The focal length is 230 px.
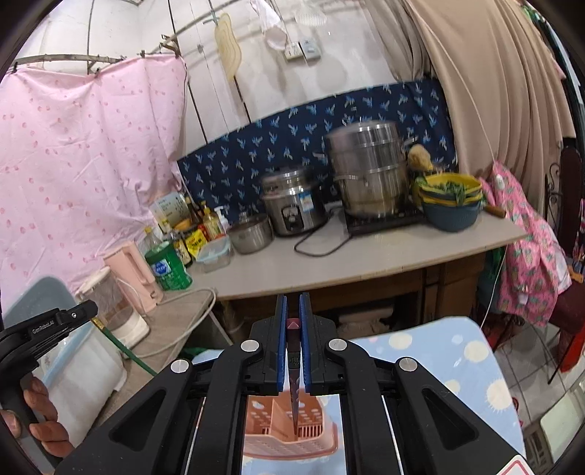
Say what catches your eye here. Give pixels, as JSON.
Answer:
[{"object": "green chopstick", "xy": [121, 347]}, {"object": "dark red chopstick", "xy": [293, 329]}]

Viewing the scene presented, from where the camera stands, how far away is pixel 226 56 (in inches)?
28.30

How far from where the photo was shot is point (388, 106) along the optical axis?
839 mm

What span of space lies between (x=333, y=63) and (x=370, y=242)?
92.8 centimetres

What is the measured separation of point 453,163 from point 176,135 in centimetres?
141.3

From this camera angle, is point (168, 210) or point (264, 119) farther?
point (168, 210)

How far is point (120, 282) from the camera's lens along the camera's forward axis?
21.89 inches

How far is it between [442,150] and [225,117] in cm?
110.6

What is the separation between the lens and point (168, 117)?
933mm

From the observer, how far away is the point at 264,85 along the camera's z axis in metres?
0.963

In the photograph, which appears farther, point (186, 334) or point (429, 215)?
point (429, 215)

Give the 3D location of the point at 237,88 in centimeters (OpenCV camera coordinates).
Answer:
(-30.3, -84.3, 98.0)

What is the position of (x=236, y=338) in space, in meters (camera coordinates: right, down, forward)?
(-0.230, 0.375, 0.840)

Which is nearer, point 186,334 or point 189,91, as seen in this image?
point 186,334

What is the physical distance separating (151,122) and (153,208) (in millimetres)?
442

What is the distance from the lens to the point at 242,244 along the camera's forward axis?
0.894m

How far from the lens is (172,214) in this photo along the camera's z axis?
105.2cm

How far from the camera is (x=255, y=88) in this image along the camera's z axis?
0.972 m
